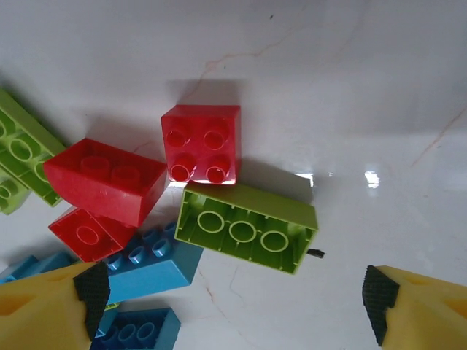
1. If one sentence says the blue brick near (148, 328) is not left of centre and another says the blue brick near (148, 328) is not right of centre, which sentence is wrong, the first or the second?
the first
2. Nudging the lime green brick near (13, 192) sideways with fingers on its right side in the camera's view: toward the gripper or away from the gripper?
away from the gripper
3. If the image were cropped to keep only x < width / 2, would the blue brick near (148, 328) be cut out?
no
4. Panning a tight window horizontally from the lime green lego near (242, 222) toward the lime green brick near (13, 192): is that a pan to the left or right?
left
